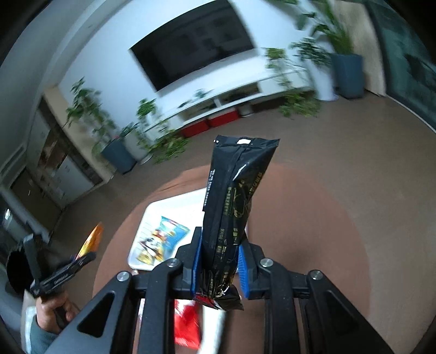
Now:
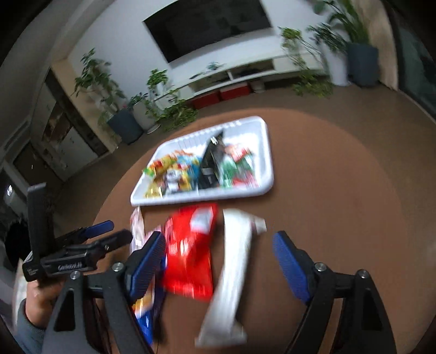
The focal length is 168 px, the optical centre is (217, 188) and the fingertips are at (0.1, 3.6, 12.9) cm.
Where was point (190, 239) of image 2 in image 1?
[179, 307]
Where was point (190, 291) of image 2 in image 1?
[183, 343]
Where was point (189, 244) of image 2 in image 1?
[178, 312]
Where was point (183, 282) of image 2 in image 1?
[177, 336]
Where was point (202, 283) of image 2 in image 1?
[191, 339]
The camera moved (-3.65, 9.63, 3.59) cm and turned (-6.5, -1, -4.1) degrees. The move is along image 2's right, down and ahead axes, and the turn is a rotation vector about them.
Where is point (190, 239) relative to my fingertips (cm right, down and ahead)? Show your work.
In image 1: (179, 307)
Lens distortion: too large to triangulate
Estimated depth ≈ 18.9 cm
Right of the camera ≈ -3.2 cm
Down from the camera ≈ 6.0 cm
Offset = (right, down, depth) − fingertips = (-3.2, 6.0, 18.9) − (0.1, 3.6, 12.9) = (-3.3, 2.4, 6.0) cm
Between the fingers? no
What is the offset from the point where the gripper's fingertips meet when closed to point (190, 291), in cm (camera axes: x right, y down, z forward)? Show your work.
In image 1: (183, 343)
Lens distortion: too large to triangulate
Estimated depth ≈ 16.9 cm
Right of the camera ≈ -3.3 cm
Down from the camera ≈ 12.2 cm
Offset = (right, down, depth) − fingertips = (-3.3, 12.2, 16.9) − (0.1, 3.6, 12.9) = (-3.4, 8.6, 4.0) cm
Between the fingers? no
